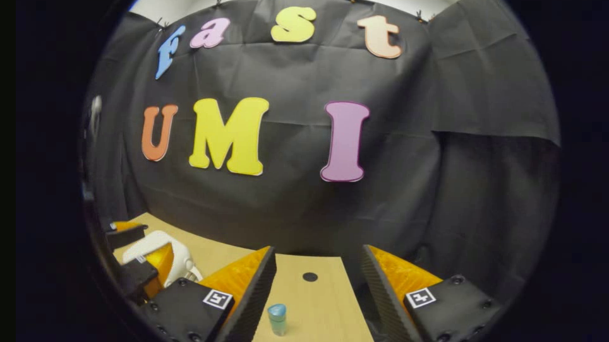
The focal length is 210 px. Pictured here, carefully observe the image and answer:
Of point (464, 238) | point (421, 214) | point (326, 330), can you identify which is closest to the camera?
point (326, 330)

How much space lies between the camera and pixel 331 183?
30.16 inches

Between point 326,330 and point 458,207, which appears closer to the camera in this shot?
point 326,330

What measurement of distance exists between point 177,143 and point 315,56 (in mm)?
700

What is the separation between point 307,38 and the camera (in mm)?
684

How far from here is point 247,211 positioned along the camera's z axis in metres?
0.793

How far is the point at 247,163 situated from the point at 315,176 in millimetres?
261

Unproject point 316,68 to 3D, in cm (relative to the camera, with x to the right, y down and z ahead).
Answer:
(4.2, -44.3, 70.1)

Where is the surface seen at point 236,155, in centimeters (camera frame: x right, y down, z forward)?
(-25.7, -6.8, 75.6)

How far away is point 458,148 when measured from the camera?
2.231 feet

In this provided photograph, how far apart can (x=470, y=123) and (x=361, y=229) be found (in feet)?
2.139

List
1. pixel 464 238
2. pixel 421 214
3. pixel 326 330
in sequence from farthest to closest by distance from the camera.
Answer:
pixel 421 214 > pixel 464 238 > pixel 326 330

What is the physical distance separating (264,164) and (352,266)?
2.073 ft

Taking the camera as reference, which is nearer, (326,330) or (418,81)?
(326,330)

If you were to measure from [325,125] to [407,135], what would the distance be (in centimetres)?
33.4

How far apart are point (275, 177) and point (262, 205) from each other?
0.444 ft

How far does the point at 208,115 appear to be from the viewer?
745mm

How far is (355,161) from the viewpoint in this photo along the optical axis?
2.430ft

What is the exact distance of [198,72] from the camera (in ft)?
2.369

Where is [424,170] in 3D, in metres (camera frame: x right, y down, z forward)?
(0.498, -0.006, 0.760)

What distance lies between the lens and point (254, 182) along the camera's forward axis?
2.522 feet

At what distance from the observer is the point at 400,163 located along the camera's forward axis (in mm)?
760
